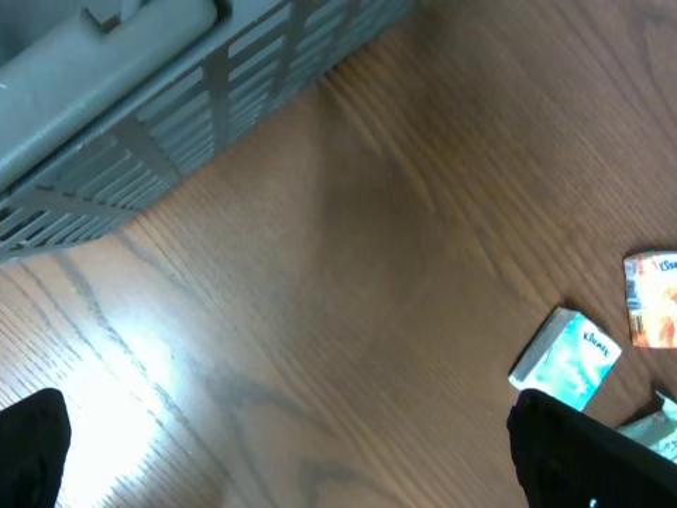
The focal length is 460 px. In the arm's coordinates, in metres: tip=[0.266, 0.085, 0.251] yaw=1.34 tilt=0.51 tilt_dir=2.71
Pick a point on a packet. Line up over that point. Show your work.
Packet: pixel (666, 431)
Going straight down, the gripper lands at: (246, 312)
Gap right in the image ≈ 0.329 m
Gap up in the image ≈ -0.090 m
Image right, in the arm's axes = (cos(yaw), sin(yaw)) = (cos(1.34), sin(1.34)) = (0.229, 0.973)
Image up, in the arm's axes = (-sin(yaw), cos(yaw)) = (-0.973, 0.229)
Move = gap right × image right + gap up × image up = 0.329 × (0.229, 0.973) + (-0.090) × (-0.973, 0.229) = (0.163, 0.300) m
New position = tip + move = (0.266, 0.085) + (0.163, 0.300) = (0.429, 0.385) m
Length of the move = √(0.163² + 0.300²) = 0.341 m
Lined up to begin with (within 0.02 m)? 0.341 ≥ 0.02, so no
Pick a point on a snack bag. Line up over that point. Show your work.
Snack bag: pixel (666, 274)
Going straight down, the gripper lands at: (246, 312)
Gap right in the image ≈ 0.325 m
Gap up in the image ≈ 0.033 m
Image right, in the arm's axes = (cos(yaw), sin(yaw)) = (cos(1.34), sin(1.34)) = (0.229, 0.973)
Image up, in the arm's axes = (-sin(yaw), cos(yaw)) = (-0.973, 0.229)
Move = gap right × image right + gap up × image up = 0.325 × (0.229, 0.973) + 0.033 × (-0.973, 0.229) = (0.042, 0.324) m
New position = tip + move = (0.266, 0.085) + (0.042, 0.324) = (0.308, 0.409) m
Length of the move = √(0.042² + 0.324²) = 0.327 m
Lined up to begin with (within 0.02 m)? 0.327 ≥ 0.02, so no
